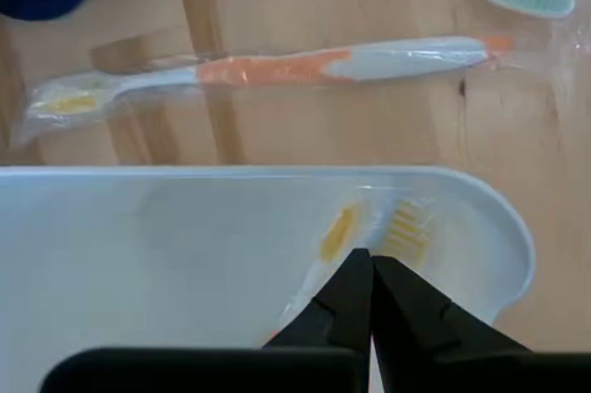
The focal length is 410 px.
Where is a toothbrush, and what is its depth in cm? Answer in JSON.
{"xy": [76, 94], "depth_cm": 16.3}
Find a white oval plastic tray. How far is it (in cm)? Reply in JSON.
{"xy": [93, 256], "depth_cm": 16.9}
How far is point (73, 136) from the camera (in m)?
0.17
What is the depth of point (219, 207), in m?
0.17
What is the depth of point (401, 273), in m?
0.09
